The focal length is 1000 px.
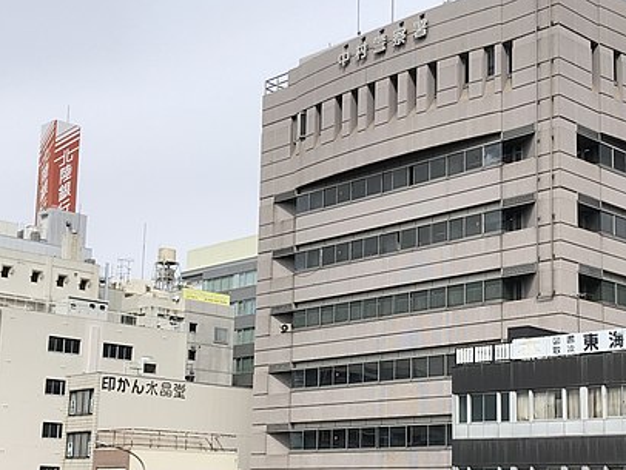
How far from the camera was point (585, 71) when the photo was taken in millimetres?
67516

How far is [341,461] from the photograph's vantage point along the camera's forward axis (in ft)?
235

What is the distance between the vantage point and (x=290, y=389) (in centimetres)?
7797

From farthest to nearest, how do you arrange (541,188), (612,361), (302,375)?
(302,375)
(541,188)
(612,361)

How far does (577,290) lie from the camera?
2471 inches

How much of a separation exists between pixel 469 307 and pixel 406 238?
321 inches

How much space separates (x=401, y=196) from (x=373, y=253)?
4.76 metres

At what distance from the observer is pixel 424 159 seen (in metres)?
72.5

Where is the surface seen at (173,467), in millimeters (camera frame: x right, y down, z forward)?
(-10204, 17022, 72232)

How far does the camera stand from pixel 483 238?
66.8m

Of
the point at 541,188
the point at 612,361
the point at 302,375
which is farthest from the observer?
the point at 302,375

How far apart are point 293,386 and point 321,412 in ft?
14.5

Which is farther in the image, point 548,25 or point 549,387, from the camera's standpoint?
point 548,25

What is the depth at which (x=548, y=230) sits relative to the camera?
6276cm

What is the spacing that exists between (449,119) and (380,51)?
9.87 meters

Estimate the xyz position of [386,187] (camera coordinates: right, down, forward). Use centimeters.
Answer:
(548, -353, 7464)

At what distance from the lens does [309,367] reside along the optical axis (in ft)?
251

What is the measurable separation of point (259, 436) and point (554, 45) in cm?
3709

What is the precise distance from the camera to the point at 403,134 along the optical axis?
73188mm

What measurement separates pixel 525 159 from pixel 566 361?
1922 centimetres

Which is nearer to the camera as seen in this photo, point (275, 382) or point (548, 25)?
point (548, 25)

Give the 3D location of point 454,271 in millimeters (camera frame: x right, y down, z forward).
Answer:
(9628, 2532, 67731)
